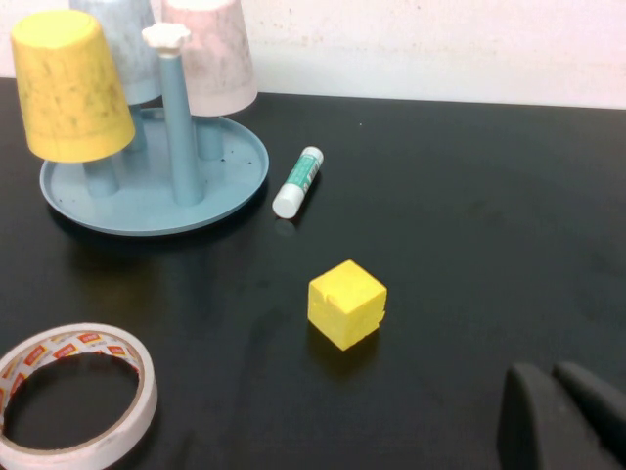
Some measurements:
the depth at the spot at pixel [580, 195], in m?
0.560 m.
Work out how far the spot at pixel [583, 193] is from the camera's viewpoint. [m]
0.563 m.
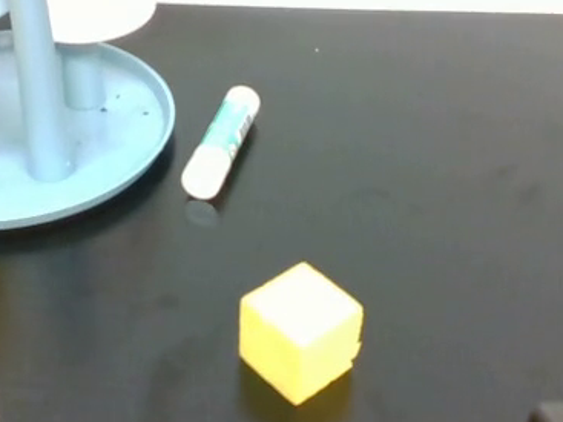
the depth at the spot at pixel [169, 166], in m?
0.536 m.
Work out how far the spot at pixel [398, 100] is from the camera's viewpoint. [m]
0.609 m.
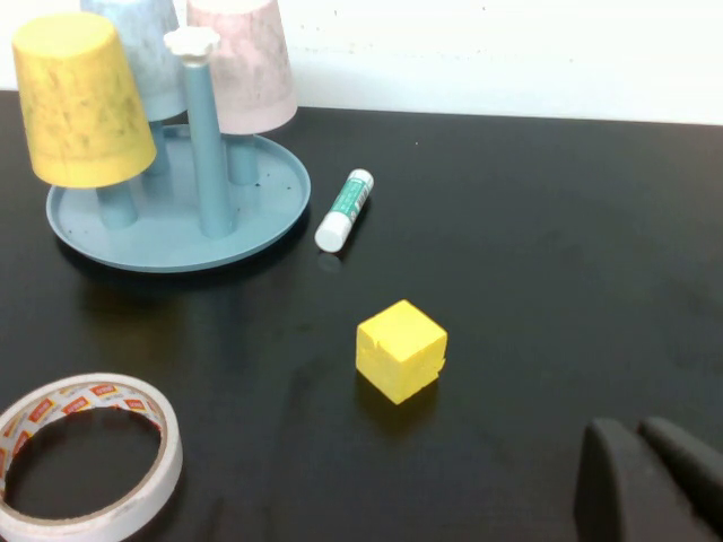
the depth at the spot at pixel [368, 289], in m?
0.480 m.
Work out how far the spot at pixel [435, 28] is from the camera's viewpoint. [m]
0.673 m.
